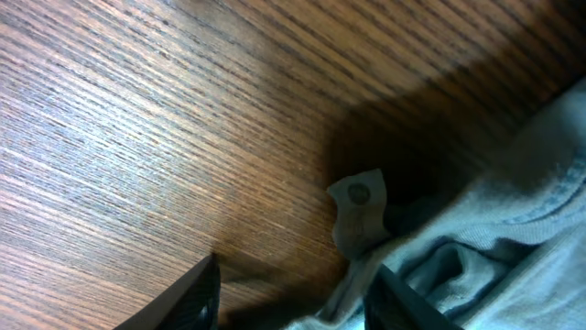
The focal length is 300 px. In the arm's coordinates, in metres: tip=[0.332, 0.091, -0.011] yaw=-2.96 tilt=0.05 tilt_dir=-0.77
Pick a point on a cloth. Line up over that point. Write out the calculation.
Cloth: at (491, 260)
Spot straight below the gripper: (290, 266)
Offset right in the image ≈ 0.058 m
Offset up in the image ≈ 0.011 m
Image right, in the arm's axes = (cos(yaw), sin(yaw)) = (cos(-2.96), sin(-2.96)) = (-0.984, -0.181)
Image up, in the arm's axes = (-sin(yaw), cos(yaw)) = (0.181, -0.984)
Move = offset right × image right + offset up × image up = 0.058 × (-0.984, -0.181) + 0.011 × (0.181, -0.984) = (-0.055, -0.021) m
Goal = tip + move = (0.332, 0.091) + (-0.055, -0.021) = (0.277, 0.070) m
Distance to move = √((-0.055)² + (-0.021)²) = 0.059 m
Lined up already (within 0.02 m)? 0.059 ≥ 0.02, so no
